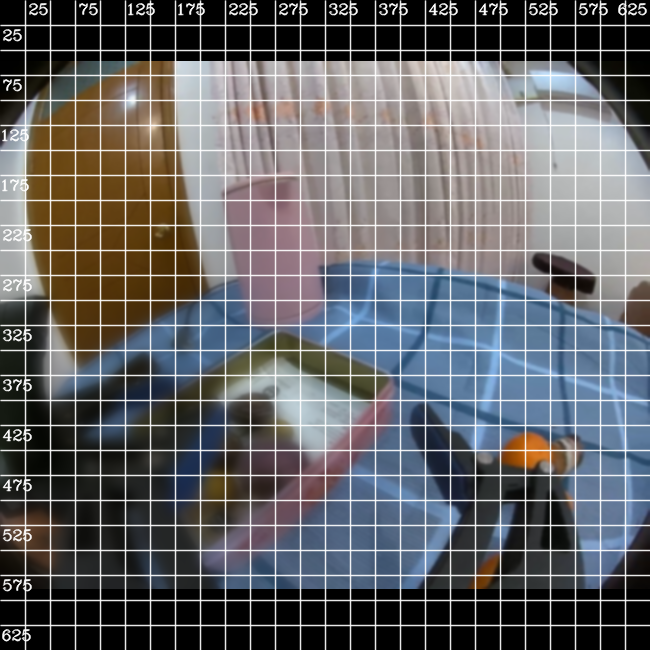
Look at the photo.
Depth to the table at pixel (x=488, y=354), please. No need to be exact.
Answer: About 25 centimetres
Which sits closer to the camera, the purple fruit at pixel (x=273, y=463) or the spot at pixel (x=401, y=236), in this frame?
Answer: The purple fruit at pixel (x=273, y=463)
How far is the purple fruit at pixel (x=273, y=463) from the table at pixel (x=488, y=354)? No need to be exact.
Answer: About 27 centimetres
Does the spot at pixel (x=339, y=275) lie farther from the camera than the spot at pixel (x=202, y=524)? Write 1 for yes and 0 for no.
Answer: 1
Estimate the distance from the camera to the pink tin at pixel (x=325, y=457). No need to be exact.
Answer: About 14 centimetres
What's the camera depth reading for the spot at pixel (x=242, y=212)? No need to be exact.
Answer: About 30 centimetres
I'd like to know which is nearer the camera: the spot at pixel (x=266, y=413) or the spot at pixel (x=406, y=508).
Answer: The spot at pixel (x=406, y=508)
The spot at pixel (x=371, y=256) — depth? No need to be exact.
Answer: About 119 centimetres
